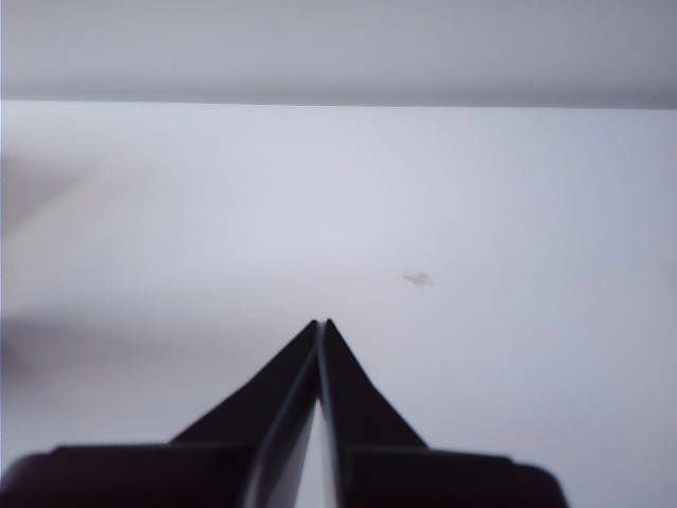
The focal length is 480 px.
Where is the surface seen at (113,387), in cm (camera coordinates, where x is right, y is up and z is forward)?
(-14.1, -8.0, 29.1)

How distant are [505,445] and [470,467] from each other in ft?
0.718

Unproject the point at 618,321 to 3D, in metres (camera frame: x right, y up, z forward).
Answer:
(0.162, -0.040, 0.289)

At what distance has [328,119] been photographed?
535 millimetres

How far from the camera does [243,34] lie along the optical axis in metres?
0.521

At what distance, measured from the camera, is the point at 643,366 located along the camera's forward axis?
0.868 feet

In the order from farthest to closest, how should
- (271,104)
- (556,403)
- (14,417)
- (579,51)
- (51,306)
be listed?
1. (271,104)
2. (579,51)
3. (51,306)
4. (14,417)
5. (556,403)

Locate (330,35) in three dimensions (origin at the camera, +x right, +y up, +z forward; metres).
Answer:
(-0.018, 0.229, 0.503)

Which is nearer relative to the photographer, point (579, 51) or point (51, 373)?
point (51, 373)

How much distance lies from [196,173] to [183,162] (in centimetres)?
2.8

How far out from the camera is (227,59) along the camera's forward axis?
0.546 m

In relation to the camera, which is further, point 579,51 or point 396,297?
point 579,51

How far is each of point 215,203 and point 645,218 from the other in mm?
347

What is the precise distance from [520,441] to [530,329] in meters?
0.075

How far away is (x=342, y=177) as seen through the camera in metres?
0.440

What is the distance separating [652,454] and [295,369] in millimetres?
220

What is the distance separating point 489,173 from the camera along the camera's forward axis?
423 mm

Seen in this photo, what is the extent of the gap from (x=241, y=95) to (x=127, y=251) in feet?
0.878

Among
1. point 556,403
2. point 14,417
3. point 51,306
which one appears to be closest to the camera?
point 556,403

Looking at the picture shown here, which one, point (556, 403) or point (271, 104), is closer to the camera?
point (556, 403)

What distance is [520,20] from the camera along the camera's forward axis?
46.1cm

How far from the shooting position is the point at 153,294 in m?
0.351

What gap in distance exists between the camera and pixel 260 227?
399 mm
